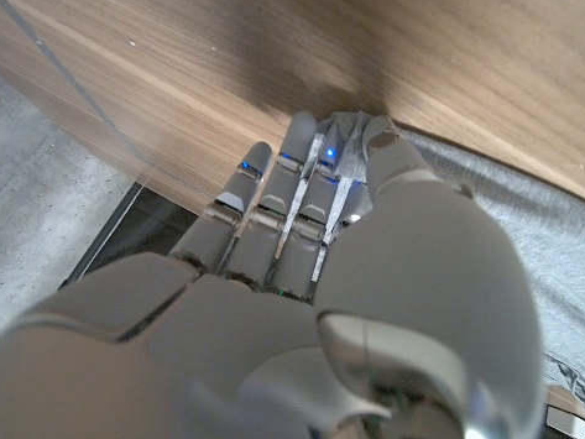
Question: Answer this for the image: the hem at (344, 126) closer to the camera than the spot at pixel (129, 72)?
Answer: yep

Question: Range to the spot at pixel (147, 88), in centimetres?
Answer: 19.9 cm

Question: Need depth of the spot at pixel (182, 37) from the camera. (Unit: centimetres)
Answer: 14.2 cm

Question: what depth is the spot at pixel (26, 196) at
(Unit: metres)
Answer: 0.567 m

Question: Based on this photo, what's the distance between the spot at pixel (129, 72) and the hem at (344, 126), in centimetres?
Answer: 15.8 cm

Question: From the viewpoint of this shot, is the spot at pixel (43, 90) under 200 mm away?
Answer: nope

